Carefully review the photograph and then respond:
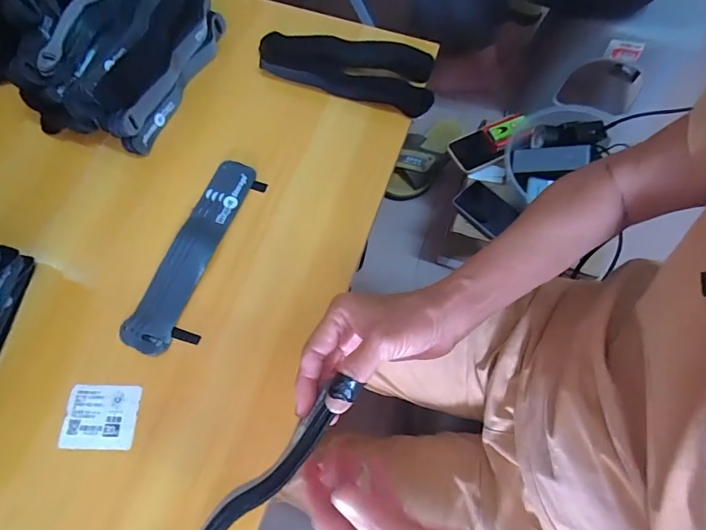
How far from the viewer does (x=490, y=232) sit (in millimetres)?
754

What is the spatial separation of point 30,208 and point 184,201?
211 millimetres

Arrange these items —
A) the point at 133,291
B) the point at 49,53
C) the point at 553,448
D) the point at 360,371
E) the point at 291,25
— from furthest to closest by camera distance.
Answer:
the point at 133,291 > the point at 291,25 > the point at 49,53 > the point at 553,448 > the point at 360,371

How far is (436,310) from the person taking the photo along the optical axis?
0.273 metres

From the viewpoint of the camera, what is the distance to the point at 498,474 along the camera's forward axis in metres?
0.413

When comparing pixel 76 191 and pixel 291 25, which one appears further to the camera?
pixel 76 191

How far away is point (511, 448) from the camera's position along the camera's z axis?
40.7 cm

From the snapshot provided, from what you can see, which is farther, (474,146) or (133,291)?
(474,146)

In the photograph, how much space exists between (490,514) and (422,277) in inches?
22.41

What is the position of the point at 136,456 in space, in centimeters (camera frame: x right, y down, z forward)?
(-18.5, 16.4, 35.0)

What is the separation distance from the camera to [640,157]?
31.3 centimetres

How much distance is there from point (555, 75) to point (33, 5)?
998mm

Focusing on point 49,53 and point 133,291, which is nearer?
point 49,53

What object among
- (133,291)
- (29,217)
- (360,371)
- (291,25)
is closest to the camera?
(360,371)

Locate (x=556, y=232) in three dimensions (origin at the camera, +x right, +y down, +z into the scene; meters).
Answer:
(0.165, -0.027, 0.331)

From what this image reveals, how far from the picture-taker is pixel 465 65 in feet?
3.432

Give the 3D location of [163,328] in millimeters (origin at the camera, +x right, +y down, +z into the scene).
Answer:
(-167, 56, 360)

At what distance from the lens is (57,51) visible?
0.388m

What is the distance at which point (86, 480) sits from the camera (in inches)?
13.24

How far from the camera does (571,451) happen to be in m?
0.334

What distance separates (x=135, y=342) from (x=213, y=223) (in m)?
0.126

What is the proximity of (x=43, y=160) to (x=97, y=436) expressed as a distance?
1.486 ft

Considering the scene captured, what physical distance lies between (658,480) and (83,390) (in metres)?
0.423
